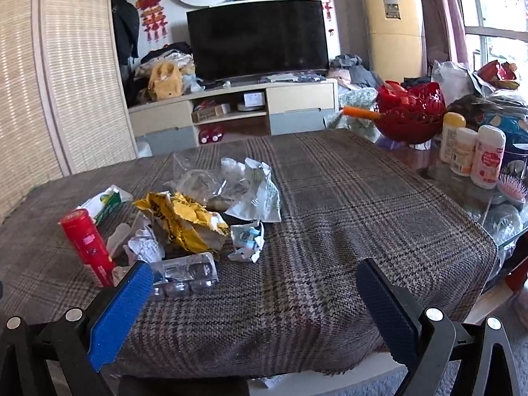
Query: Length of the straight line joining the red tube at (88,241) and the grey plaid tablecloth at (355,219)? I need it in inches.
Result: 11.8 inches.
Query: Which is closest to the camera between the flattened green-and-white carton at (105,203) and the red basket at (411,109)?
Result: The flattened green-and-white carton.
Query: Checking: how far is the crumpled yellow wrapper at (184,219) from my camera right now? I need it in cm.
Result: 23.4 centimeters.
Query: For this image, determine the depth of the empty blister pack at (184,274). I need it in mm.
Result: 226 millimeters.
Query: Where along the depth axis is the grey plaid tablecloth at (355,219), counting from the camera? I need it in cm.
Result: 28.8 centimeters.
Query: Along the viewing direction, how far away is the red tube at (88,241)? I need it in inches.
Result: 8.0 inches.
